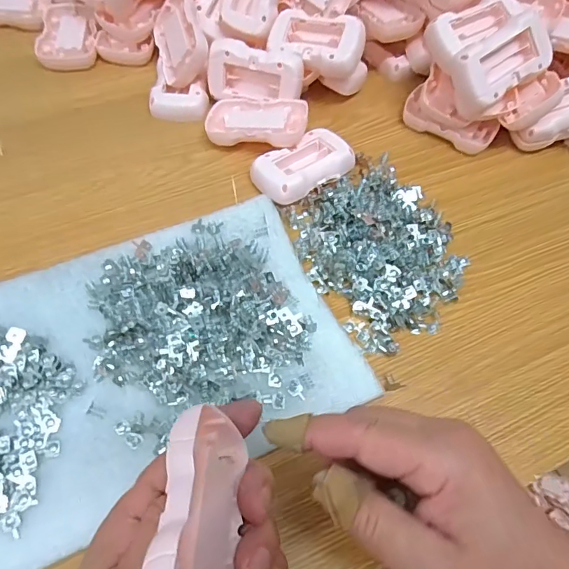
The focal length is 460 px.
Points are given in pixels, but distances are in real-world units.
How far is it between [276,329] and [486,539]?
0.176 meters

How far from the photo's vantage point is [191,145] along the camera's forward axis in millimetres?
414

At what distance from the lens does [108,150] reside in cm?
40.8

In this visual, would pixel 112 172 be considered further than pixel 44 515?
Yes

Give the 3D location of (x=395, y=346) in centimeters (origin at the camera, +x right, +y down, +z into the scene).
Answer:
(8.0, 4.5, 32.8)

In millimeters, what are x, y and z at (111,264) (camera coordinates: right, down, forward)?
(-128, -15, 339)

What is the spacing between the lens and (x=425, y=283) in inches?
13.88

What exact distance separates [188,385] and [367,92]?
349 millimetres

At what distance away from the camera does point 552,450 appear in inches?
11.99

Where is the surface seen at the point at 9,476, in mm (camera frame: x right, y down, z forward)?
(-160, 112, 266)

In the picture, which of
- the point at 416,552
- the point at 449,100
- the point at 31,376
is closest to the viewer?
the point at 416,552

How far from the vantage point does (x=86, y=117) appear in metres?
0.430

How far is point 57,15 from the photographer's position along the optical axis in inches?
18.98

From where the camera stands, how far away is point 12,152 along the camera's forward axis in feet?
1.328

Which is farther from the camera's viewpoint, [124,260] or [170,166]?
[170,166]

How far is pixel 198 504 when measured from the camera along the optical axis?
0.620 ft

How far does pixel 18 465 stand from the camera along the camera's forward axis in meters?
0.270

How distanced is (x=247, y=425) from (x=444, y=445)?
0.098 metres

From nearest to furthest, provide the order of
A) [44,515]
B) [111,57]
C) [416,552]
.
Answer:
[416,552], [44,515], [111,57]

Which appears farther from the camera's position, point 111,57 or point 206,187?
point 111,57

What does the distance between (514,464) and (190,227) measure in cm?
28.8

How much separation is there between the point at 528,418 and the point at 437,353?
0.075m

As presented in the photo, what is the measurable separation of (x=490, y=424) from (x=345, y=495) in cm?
15.8
